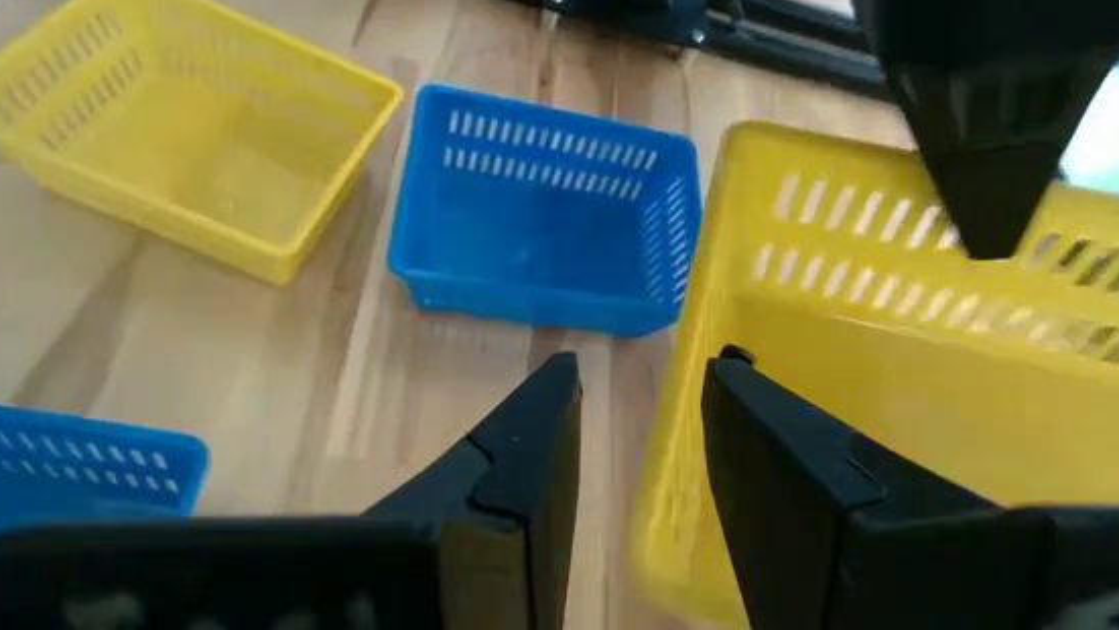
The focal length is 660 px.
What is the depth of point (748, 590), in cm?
8.4
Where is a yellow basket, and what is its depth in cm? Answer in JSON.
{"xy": [171, 112], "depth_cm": 34.9}
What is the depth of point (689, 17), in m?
0.488
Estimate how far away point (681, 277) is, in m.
0.352
